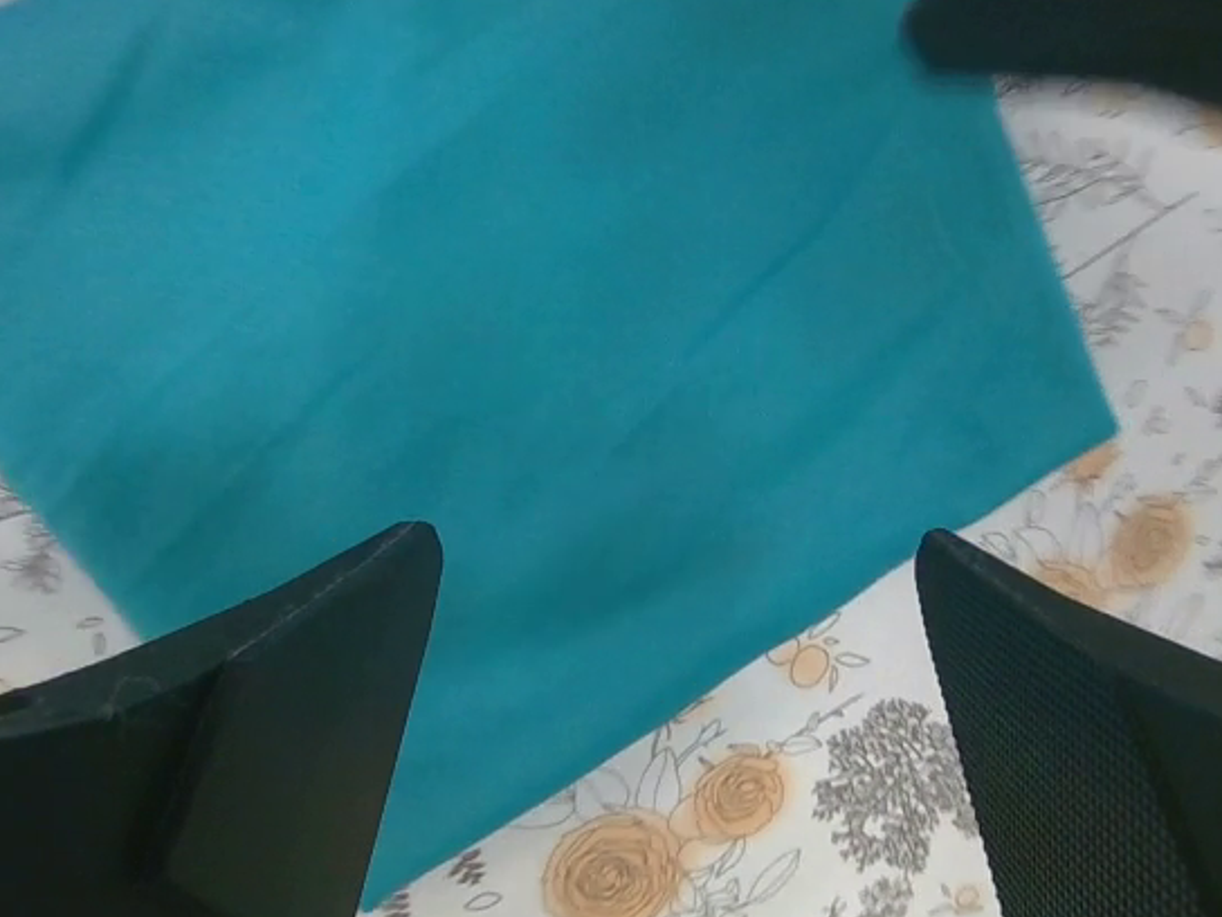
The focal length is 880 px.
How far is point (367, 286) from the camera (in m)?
0.193
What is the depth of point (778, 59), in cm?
20.5
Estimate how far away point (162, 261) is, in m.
0.183
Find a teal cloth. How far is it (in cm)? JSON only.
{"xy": [558, 230], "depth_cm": 20.0}
